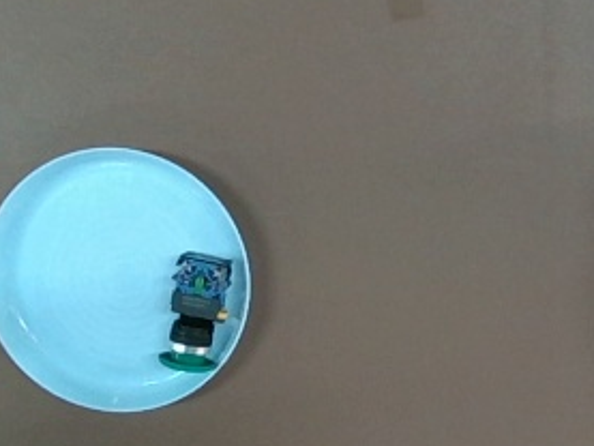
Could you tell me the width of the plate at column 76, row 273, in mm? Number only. 184
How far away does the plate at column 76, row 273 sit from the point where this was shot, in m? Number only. 0.583
